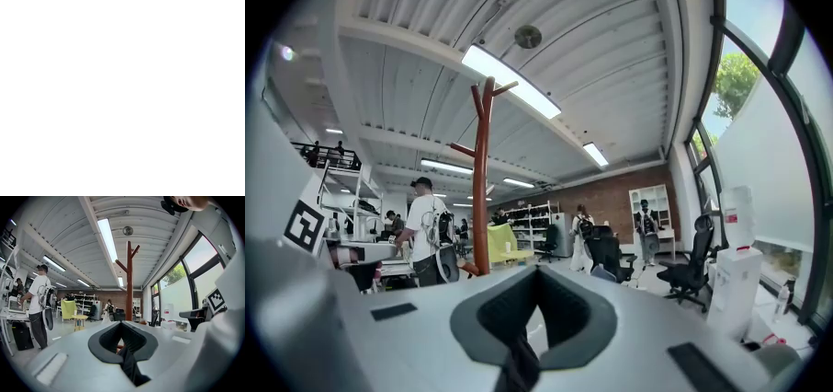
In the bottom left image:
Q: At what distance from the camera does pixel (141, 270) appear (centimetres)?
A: 263
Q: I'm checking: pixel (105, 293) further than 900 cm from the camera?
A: No
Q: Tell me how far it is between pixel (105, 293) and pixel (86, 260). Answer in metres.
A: 3.31
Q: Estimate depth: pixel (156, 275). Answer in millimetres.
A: 2395
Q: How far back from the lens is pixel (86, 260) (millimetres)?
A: 2036
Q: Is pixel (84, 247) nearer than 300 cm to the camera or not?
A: Yes
